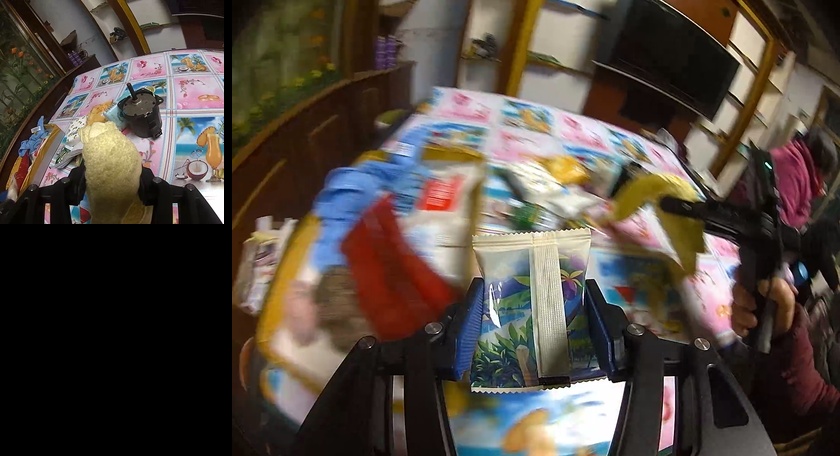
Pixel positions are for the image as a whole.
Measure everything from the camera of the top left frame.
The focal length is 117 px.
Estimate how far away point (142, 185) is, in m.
0.075
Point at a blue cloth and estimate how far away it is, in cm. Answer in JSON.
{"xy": [37, 138], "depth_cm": 34.9}
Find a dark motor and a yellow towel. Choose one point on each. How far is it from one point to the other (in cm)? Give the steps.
Dark motor: pixel (143, 117), depth ≈ 16.1 cm
Yellow towel: pixel (110, 166), depth ≈ 7.7 cm
Difference across the image ≈ 6.2 cm
Depth difference = 16.1 − 7.7 = 8.4 cm
Total distance = √(difference across the image² + depth difference²) = √(6.2² + 8.4²) = 10.4 cm
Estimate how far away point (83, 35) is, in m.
1.254
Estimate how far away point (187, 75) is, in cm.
24.7
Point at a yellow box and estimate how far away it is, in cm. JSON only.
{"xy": [45, 151], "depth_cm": 26.8}
